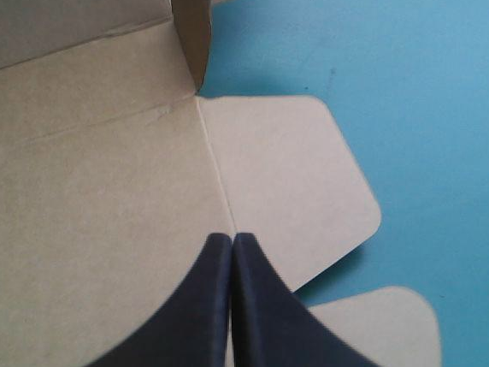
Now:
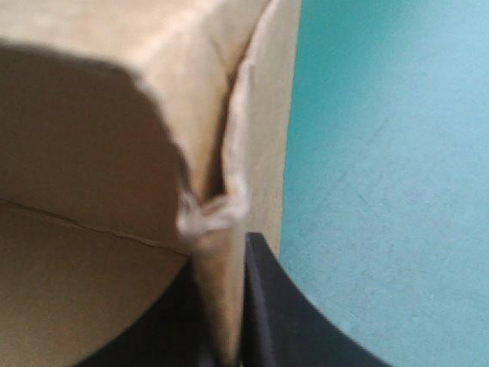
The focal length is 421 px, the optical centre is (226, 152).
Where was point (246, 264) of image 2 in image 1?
on the gripper
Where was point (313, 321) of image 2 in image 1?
on the gripper
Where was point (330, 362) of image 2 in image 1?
on the gripper
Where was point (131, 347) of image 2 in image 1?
on the gripper
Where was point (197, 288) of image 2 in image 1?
on the gripper
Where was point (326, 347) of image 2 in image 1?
on the gripper
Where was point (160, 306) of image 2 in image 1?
on the gripper
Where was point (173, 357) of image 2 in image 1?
on the gripper
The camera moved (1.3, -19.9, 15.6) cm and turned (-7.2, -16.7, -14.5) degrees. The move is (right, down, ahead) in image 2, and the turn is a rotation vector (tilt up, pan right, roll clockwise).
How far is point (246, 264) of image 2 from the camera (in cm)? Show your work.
Match in image 1: it moves with the camera, so can't triangulate
Estimated depth ≈ 9.9 cm
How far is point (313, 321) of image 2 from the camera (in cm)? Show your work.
Match in image 1: it moves with the camera, so can't triangulate
Estimated depth ≈ 7.6 cm
